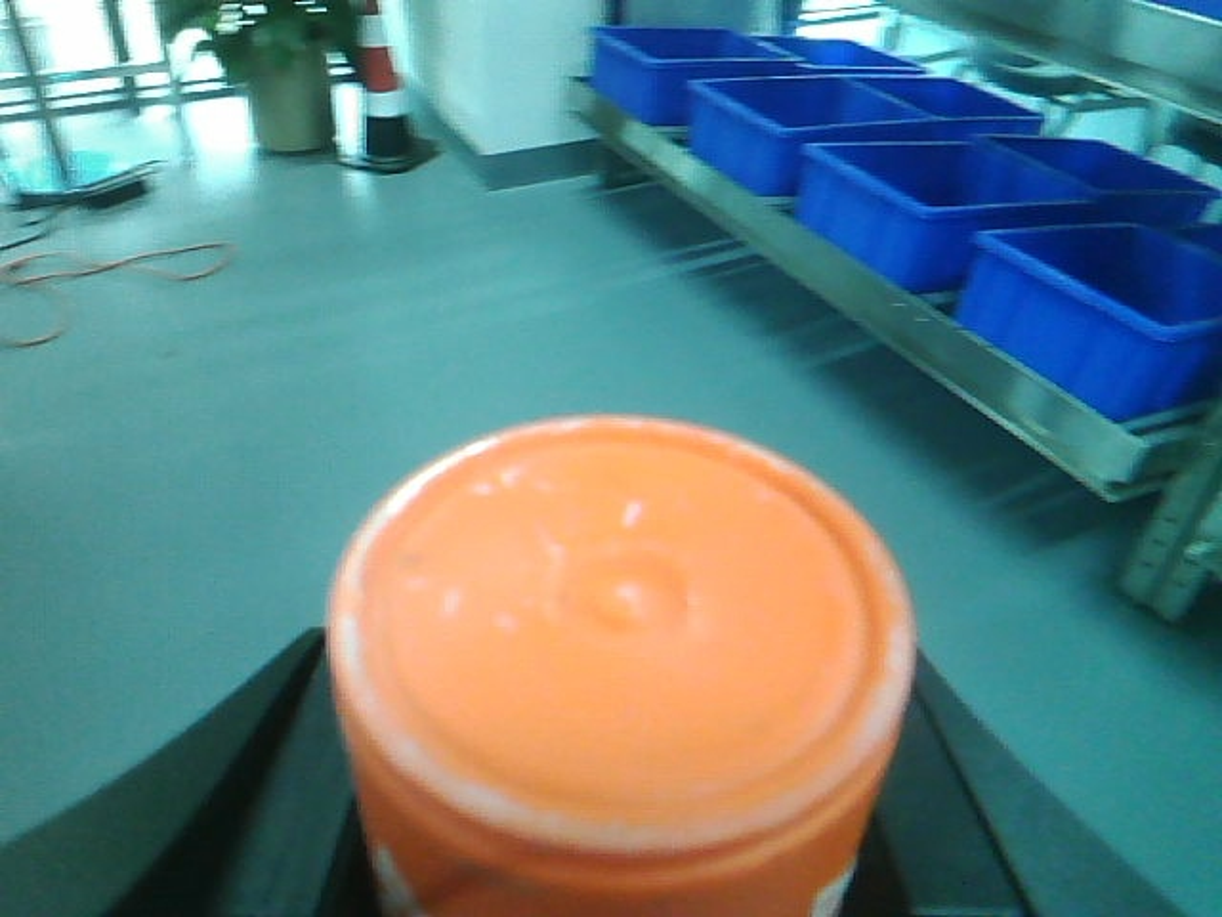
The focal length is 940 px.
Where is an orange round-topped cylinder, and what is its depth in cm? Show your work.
Position in the image: (621, 612)
Edges: (331, 666), (913, 666)
Apparent span = 913 - 331 = 582 px
Real span ~ 5.1 cm
Distance from the camera = focal length * real span / apparent span = 940 * 5.1 / 582 = 8.2 cm
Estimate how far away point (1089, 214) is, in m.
1.75
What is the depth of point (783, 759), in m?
0.07
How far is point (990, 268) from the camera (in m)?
1.57
